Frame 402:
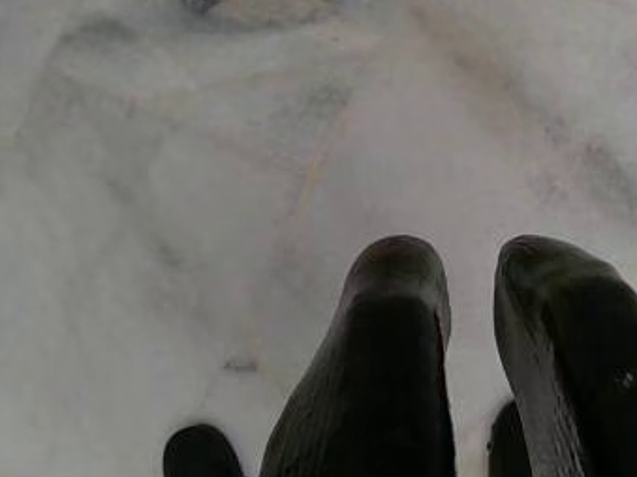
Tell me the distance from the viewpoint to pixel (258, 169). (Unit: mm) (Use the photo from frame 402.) 736 millimetres
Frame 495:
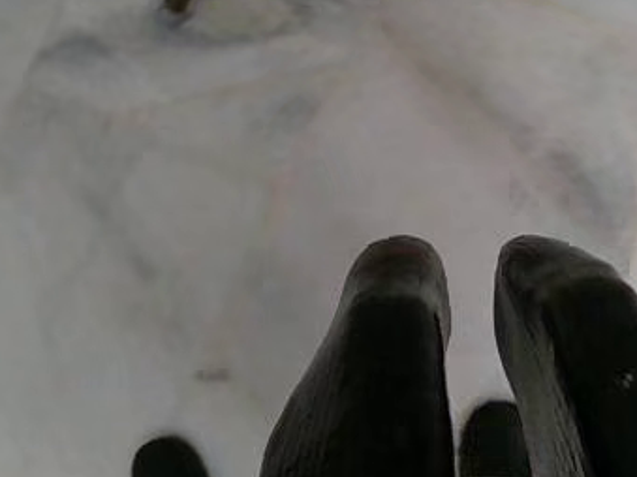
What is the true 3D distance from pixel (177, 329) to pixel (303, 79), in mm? 270 millimetres
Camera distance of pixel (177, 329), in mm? 737 millimetres
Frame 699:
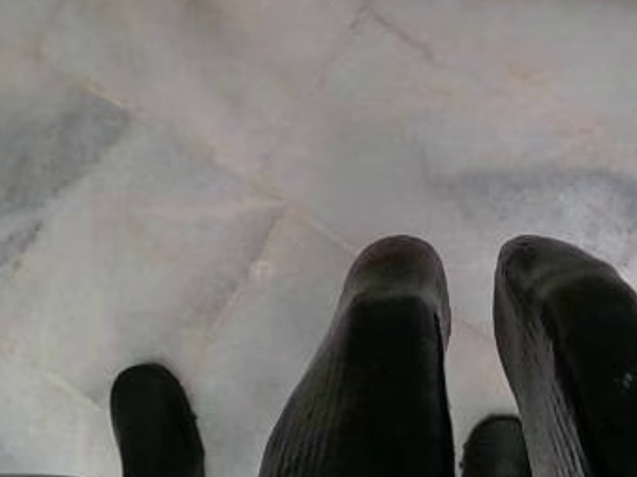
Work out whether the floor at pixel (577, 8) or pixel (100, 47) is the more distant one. Pixel (100, 47)
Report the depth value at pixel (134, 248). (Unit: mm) 726 millimetres
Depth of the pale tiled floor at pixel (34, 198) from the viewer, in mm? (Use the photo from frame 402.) 809 millimetres
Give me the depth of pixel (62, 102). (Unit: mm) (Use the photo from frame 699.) 764 millimetres
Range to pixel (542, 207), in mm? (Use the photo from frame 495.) 649 millimetres
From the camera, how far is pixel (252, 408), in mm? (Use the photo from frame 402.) 702 millimetres
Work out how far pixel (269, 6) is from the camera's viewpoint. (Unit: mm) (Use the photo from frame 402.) 757 millimetres
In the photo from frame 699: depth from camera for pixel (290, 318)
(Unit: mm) 681 millimetres
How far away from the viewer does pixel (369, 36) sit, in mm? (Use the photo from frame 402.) 721 millimetres
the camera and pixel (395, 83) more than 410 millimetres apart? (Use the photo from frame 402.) Yes
